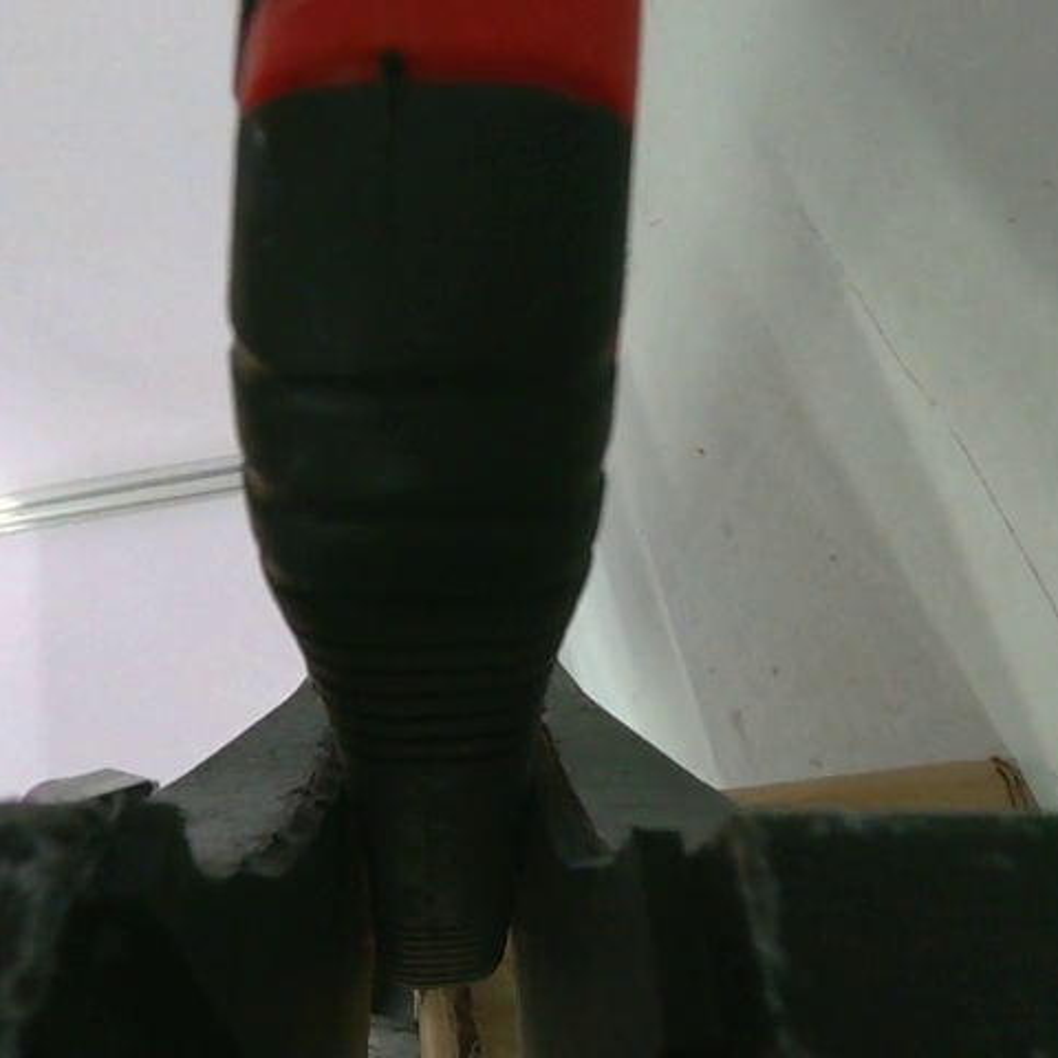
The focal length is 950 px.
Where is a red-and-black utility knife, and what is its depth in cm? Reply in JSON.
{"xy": [430, 441], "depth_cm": 6.1}
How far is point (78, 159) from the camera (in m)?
0.587
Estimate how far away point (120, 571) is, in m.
0.928
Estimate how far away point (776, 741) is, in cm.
29.7
